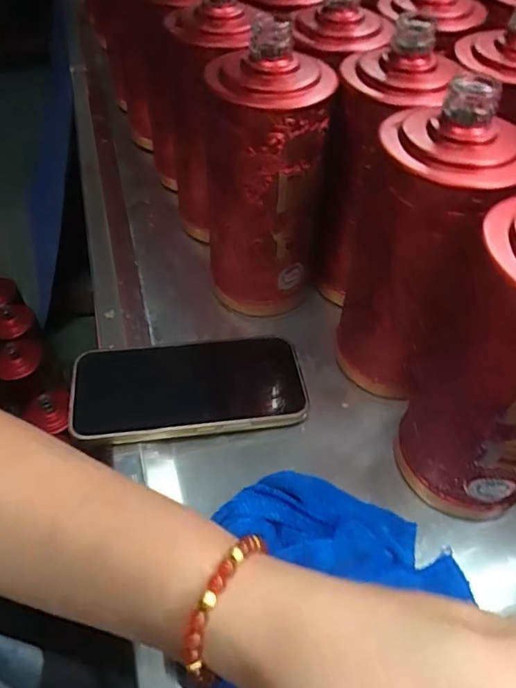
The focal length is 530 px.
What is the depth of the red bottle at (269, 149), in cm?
38.8
